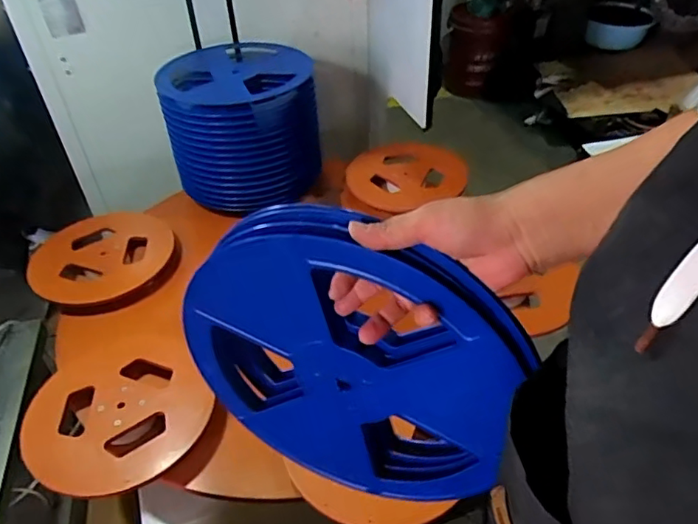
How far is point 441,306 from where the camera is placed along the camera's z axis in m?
0.41

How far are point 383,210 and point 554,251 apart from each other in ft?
2.88

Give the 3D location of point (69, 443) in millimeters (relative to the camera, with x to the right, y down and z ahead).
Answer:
(-395, 257, 795)

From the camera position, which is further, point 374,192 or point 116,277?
point 374,192

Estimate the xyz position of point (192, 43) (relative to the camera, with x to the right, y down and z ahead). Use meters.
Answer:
(-0.394, -0.547, 1.410)

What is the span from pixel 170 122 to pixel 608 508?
3.593 ft

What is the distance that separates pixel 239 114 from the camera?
108.8 centimetres

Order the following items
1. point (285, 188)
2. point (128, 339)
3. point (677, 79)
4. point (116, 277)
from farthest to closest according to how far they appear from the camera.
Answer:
1. point (677, 79)
2. point (285, 188)
3. point (116, 277)
4. point (128, 339)

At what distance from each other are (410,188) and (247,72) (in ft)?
1.42

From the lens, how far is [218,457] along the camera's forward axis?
0.79 meters

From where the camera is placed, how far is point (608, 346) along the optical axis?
0.849 ft

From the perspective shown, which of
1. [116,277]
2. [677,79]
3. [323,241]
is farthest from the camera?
[677,79]

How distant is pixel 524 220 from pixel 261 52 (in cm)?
103.4

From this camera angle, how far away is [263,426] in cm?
59.8

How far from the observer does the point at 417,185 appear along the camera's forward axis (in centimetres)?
128.3

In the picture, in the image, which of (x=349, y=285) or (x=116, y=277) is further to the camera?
(x=116, y=277)

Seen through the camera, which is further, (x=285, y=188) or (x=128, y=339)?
(x=285, y=188)

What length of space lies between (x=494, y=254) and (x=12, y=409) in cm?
93.6

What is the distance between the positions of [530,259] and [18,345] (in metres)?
1.04

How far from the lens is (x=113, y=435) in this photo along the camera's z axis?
2.643ft

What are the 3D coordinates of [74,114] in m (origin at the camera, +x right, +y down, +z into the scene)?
(-0.657, -0.354, 1.343)

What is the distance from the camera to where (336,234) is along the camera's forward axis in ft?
1.34

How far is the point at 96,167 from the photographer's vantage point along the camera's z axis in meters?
1.42
